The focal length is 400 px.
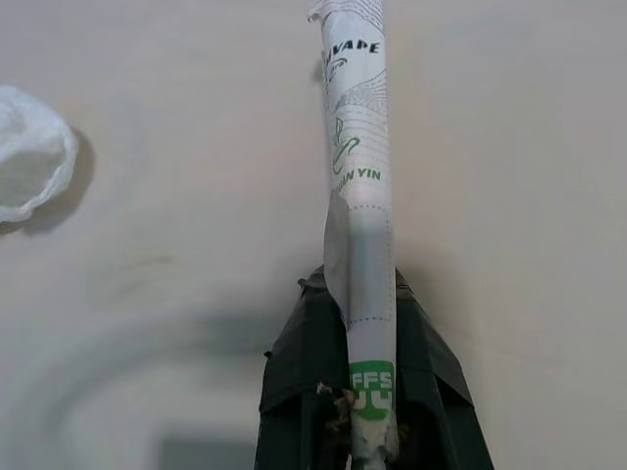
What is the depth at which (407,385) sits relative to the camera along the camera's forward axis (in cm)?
6.2

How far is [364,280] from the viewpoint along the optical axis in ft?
0.226

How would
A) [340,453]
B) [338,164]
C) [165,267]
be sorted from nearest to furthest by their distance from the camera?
1. [340,453]
2. [338,164]
3. [165,267]

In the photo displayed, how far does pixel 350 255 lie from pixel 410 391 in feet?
0.080

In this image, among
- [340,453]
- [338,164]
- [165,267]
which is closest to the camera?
[340,453]

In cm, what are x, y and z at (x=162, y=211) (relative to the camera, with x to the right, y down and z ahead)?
(-4.7, -0.6, 12.3)

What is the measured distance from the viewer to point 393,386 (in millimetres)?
64

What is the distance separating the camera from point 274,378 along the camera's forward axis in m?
0.065

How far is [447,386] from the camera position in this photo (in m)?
0.064

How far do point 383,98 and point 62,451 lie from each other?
119 mm

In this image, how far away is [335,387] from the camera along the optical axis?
62mm

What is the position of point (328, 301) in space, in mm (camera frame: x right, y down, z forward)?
(3, 13, 74)

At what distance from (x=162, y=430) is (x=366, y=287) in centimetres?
7.0

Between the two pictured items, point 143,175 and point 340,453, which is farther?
point 143,175

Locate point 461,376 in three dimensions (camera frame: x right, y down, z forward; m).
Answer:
(0.025, 0.025, 0.068)

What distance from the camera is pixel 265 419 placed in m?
0.061

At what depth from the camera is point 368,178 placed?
80mm

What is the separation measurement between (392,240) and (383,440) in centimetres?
3.4

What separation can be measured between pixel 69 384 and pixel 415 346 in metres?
0.093

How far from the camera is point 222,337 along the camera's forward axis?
0.348ft

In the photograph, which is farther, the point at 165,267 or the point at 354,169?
the point at 165,267

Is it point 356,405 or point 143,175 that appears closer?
point 356,405

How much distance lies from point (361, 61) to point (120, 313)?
93 millimetres
